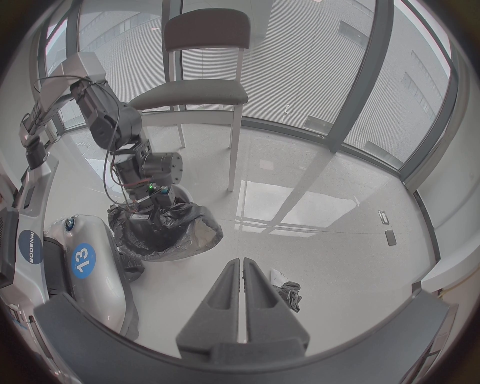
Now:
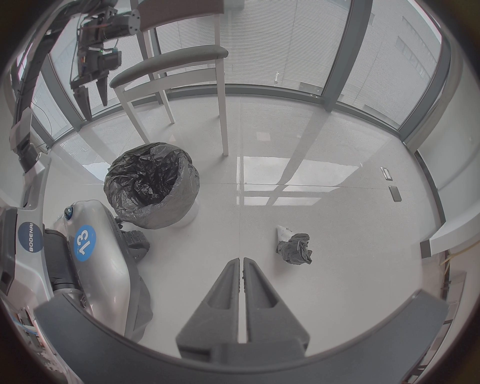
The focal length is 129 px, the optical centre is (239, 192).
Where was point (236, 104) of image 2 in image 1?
[246, 138]
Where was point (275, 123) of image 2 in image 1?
[281, 162]
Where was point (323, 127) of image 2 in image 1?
[325, 168]
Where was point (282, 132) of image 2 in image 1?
[286, 172]
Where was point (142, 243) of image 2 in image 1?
[138, 267]
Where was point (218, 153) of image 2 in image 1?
[223, 187]
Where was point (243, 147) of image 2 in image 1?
[247, 182]
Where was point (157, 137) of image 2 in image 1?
hidden
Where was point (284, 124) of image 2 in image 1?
[289, 164]
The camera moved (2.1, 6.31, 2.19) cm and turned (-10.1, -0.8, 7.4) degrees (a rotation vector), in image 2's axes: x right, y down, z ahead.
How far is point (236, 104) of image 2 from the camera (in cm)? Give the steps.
Match in image 1: (246, 138)
Lens distortion: too large to triangulate
Depth ≈ 86.2 cm
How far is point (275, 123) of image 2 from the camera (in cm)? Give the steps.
Match in image 1: (281, 162)
Lens distortion: too large to triangulate
Depth ≈ 76.7 cm
